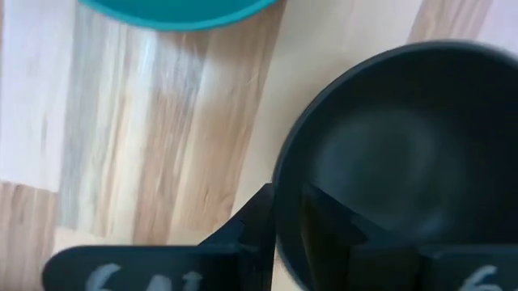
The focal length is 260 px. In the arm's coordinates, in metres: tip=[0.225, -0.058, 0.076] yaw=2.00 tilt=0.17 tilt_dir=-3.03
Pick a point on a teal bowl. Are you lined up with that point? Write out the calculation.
Teal bowl: at (159, 14)
Going straight down, the gripper lands at: (269, 150)
Gap right in the picture ≈ -0.055 m
Gap up in the picture ≈ 0.077 m
Picture right, in the arm's axes = (cos(yaw), sin(yaw)) = (cos(2.00), sin(2.00)) = (-0.416, 0.909)
Picture up, in the arm's axes = (-sin(yaw), cos(yaw)) = (-0.909, -0.416)
Move = gap right × picture right + gap up × picture up = -0.055 × (-0.416, 0.909) + 0.077 × (-0.909, -0.416) = (-0.047, -0.082) m
Goal = tip + move = (0.225, -0.058) + (-0.047, -0.082) = (0.178, -0.140) m
Length of the move = √((-0.047)² + (-0.082)²) = 0.095 m
Lined up (within 0.02 m)? 0.095 ≥ 0.02, so no
